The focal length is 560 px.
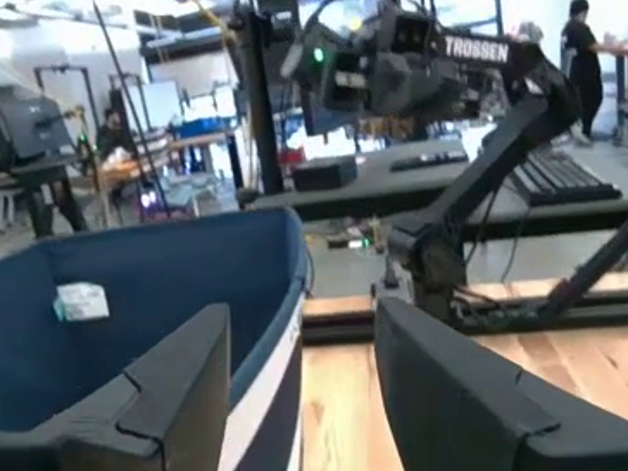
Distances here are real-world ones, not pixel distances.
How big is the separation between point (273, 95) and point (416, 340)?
1260mm

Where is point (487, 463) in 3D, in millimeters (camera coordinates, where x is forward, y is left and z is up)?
(69, -20, -27)

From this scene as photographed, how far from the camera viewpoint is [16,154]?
174.80 inches

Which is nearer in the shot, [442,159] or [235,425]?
[235,425]

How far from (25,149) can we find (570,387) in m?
4.809

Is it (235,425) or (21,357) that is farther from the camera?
(21,357)

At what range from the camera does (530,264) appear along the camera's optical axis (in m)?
1.217

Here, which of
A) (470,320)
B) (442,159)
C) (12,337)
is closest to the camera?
(12,337)

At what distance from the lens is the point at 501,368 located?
0.263 feet

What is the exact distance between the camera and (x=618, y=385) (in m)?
0.651

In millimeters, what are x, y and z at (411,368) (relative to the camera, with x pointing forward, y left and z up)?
(89, -15, -21)

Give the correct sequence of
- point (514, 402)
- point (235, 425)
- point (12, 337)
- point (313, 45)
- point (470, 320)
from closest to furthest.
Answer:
point (514, 402) < point (235, 425) < point (12, 337) < point (313, 45) < point (470, 320)

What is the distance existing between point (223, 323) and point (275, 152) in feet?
3.941

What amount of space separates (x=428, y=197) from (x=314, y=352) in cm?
52.4

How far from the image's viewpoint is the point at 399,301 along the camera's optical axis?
0.107m

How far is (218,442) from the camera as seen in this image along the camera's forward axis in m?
0.095

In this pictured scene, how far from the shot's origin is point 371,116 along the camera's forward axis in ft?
2.051

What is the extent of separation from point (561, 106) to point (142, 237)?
0.554 m

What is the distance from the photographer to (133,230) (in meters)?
0.532

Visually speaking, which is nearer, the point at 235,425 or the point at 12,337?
the point at 235,425

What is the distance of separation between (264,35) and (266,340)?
1.165 m

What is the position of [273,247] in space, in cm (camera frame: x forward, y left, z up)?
(51.0, 3.8, -1.1)

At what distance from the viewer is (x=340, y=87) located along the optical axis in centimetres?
64.0
